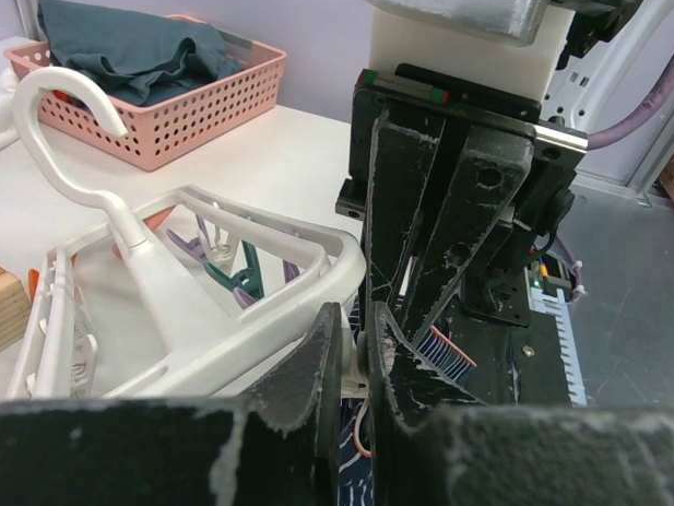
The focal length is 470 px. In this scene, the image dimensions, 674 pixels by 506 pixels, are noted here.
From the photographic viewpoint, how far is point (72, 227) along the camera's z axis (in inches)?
18.65

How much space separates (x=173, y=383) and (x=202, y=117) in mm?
518

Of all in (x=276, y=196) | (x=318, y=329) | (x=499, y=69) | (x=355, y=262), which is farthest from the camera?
(x=276, y=196)

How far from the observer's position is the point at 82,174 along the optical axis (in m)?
0.54

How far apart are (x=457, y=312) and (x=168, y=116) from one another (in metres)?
0.38

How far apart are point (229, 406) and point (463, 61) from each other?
13.9 cm

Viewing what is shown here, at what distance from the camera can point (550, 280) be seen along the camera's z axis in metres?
0.53

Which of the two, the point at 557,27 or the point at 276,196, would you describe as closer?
the point at 557,27

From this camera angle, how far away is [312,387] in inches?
3.22

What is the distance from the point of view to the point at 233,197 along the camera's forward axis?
0.55m

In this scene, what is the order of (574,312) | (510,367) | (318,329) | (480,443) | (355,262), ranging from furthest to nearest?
(574,312) > (510,367) > (355,262) > (318,329) > (480,443)

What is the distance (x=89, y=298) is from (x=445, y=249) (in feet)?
1.14

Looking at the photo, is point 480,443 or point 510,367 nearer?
point 480,443

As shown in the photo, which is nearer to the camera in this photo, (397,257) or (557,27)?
(557,27)

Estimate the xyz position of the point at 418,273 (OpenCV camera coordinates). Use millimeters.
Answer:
(30, 8, 172)

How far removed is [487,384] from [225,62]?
526 mm

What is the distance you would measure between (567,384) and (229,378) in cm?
37.0

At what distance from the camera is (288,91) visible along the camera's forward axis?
0.79m

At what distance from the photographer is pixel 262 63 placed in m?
0.72

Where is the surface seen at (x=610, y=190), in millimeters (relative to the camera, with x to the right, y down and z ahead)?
(431, -98, 718)

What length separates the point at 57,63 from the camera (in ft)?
1.89

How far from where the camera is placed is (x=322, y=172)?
62.6 centimetres

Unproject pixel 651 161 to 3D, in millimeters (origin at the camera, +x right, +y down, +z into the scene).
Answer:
(485, -142, 697)
